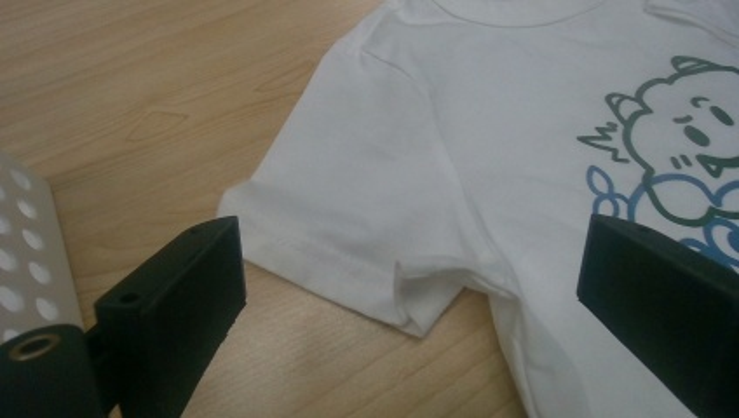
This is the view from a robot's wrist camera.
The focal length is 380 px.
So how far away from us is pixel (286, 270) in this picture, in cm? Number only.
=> 16
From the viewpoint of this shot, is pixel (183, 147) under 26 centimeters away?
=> Yes.
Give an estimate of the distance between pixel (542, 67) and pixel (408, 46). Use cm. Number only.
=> 8
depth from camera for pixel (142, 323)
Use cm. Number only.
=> 6
